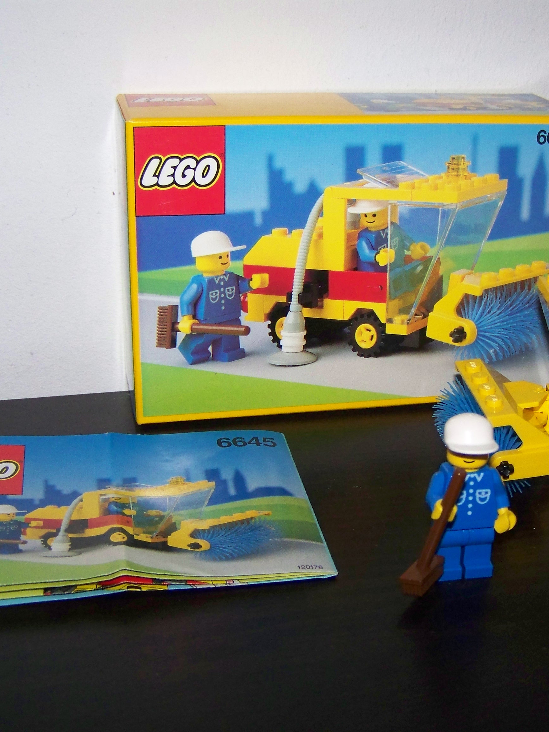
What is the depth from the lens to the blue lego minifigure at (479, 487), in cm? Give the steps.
Opposite edges: (455, 414), (484, 577)
True size across the view ≈ 3.9 cm
Size in the image = sqrt((484 - 455)^2 + (577 - 414)^2) = 166 px
Focal length ≈ 1070 px
Depth = focal length * true size / size in the image = 1070 * 3.9 / 166 = 25.1 cm
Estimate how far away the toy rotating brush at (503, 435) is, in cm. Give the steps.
Opposite edges: (438, 395), (529, 484)
True size across the view ≈ 3.7 cm
Size in the image = sqrt((529 - 438)^2 + (484 - 395)^2) = 127 px
Depth = focal length * true size / size in the image = 1070 * 3.7 / 127 = 31.2 cm
